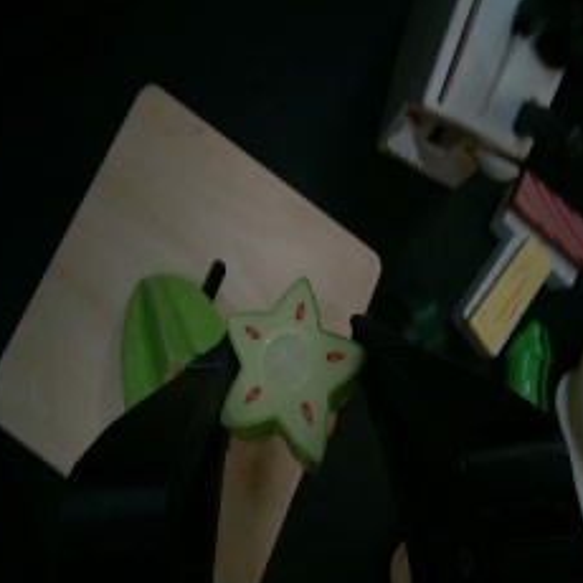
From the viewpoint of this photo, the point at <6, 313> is 28cm away.
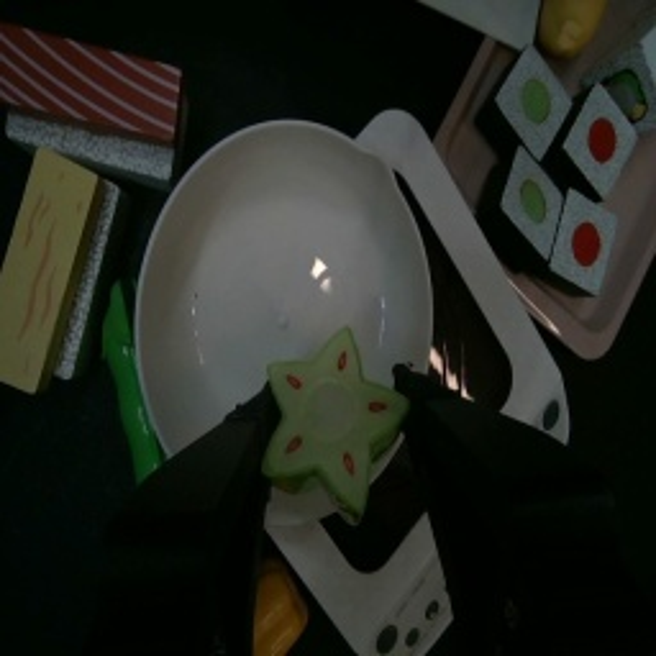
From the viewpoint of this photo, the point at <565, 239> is 24cm away.
